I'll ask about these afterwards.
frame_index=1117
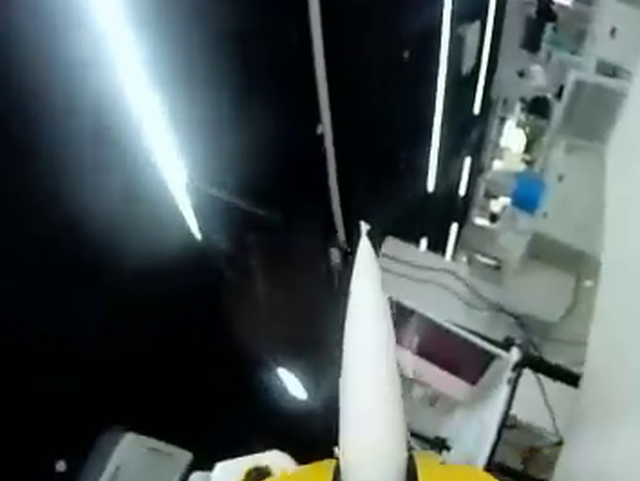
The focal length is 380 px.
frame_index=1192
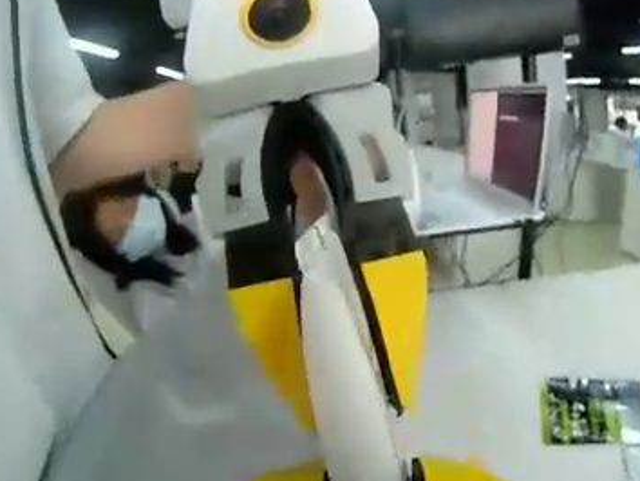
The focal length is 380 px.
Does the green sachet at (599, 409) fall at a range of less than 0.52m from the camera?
yes

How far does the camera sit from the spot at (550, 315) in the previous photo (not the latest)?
3.24m

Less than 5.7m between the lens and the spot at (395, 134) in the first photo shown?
yes

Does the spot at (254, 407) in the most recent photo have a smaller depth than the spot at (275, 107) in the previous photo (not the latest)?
yes

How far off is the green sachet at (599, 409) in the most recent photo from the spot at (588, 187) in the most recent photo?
3.52m

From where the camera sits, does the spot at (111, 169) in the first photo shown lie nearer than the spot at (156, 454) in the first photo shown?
yes

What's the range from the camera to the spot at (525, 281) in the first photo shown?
3.32m

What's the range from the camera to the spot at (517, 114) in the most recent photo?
0.65m

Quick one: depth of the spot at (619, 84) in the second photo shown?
3.78m

